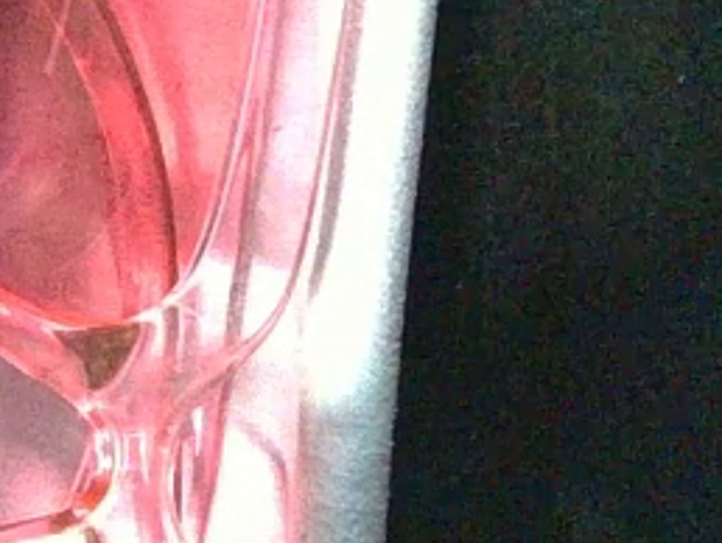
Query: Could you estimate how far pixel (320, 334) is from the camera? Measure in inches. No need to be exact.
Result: about 4 in
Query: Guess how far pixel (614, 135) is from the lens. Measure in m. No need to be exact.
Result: about 0.11 m
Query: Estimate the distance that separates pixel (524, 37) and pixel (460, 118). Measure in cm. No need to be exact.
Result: about 1 cm
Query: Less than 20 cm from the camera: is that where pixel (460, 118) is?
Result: yes
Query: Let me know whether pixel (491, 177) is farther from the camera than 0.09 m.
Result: yes
